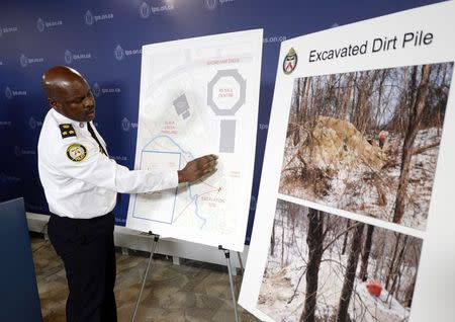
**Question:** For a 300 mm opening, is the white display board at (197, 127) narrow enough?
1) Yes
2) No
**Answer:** 2

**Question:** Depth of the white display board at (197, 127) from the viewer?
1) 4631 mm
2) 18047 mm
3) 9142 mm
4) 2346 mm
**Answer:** 4

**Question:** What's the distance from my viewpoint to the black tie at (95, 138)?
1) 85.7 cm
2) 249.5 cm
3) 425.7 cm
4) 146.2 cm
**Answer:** 2

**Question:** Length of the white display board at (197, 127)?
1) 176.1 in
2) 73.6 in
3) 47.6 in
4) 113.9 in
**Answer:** 3

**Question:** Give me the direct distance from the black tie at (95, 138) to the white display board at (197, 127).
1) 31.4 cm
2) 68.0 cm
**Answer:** 2

